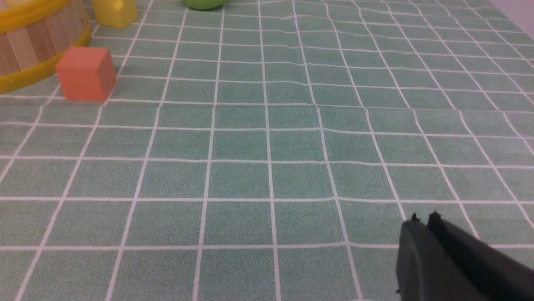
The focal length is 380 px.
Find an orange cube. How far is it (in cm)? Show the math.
Position in the image: (86, 73)
Edge pixels: (86, 47), (86, 101)
Apparent size = 101 − 47 = 54 px
Physical size ≈ 4.8 cm
Depth = focal length × physical size ÷ apparent size = 380 × 4.8 ÷ 54 = 33.8 cm
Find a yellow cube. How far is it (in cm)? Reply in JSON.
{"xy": [113, 12], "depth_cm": 43.7}
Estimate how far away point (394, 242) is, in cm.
25.5
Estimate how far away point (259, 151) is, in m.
0.313
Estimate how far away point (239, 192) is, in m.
0.278
